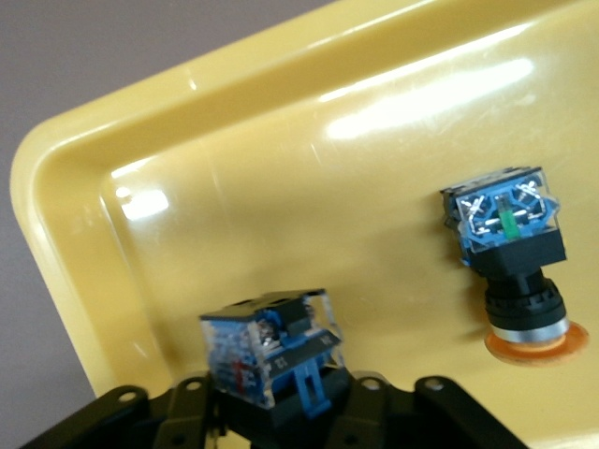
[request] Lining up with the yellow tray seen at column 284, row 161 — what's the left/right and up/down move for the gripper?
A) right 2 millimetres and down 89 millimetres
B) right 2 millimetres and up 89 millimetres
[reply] B
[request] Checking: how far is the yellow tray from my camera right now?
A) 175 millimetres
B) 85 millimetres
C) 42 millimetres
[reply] A
